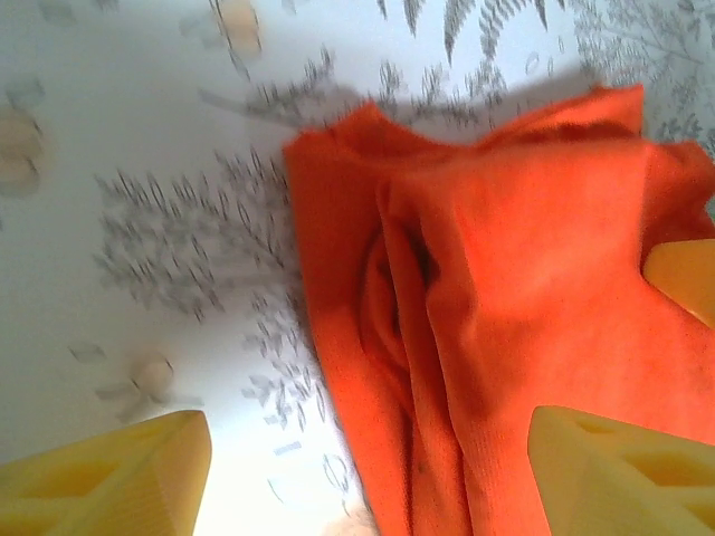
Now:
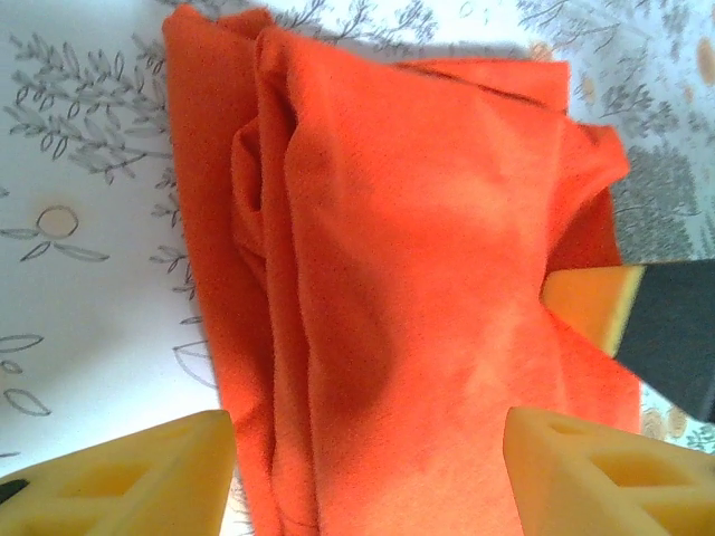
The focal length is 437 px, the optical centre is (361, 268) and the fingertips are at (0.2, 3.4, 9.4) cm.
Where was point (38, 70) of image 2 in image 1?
[124, 210]
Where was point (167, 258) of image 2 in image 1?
[257, 389]
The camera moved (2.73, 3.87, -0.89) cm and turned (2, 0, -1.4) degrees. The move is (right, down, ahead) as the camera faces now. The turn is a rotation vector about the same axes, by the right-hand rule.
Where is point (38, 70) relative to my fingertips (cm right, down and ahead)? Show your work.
In image 1: (124, 210)
Lens distortion: small
With the camera's turn undone = (124, 210) rotated by (-2, 0, 1.4) degrees = (126, 220)
Parallax in y = 220 - 70 = 150 px
Pixels from centre = 220 - 268 = -48 px
Depth = (focal length * move down - pixels from centre * move ahead) / parallax = (437 * 3.87 - (-48) * (-0.89)) / 150 = (1691.19 - 42.72) / 150 = 1648.47 / 150 = 11.0 cm
Right of the camera = (x - centre x) * depth / focal length = (38 - 361) * 11.0 / 437 = -8.1 cm
Down from the camera = (y - centre y) * depth / focal length = (70 - 268) * 11.0 / 437 = -5.0 cm
Offset = (right, down, depth) - fingertips = (-8.1, -5.0, 11.0) - (0.2, 3.4, 9.4) = (-8.3, -8.4, 1.6) cm
Would the fingertips close on that exact spot? no
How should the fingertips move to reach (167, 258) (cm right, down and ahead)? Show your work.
In image 1: (257, 389)
Lens distortion: small
With the camera's turn undone = (257, 389) rotated by (-2, 0, 1.4) degrees = (253, 403)
Parallax in y = 403 - 258 = 145 px
Pixels from centre = 403 - 268 = 135 px
Depth = (focal length * move down - pixels from centre * move ahead) / parallax = (437 * 3.87 - 135 * (-0.89)) / 145 = (1691.19 - (-120.15)) / 145 = 1811.34 / 145 = 12.5 cm
Right of the camera = (x - centre x) * depth / focal length = (167 - 361) * 12.5 / 437 = -5.5 cm
Down from the camera = (y - centre y) * depth / focal length = (258 - 268) * 12.5 / 437 = -0.3 cm
Offset = (right, down, depth) - fingertips = (-5.5, -0.3, 12.5) - (0.2, 3.4, 9.4) = (-5.7, -3.7, 3.1) cm
Would the fingertips close on that exact spot? no
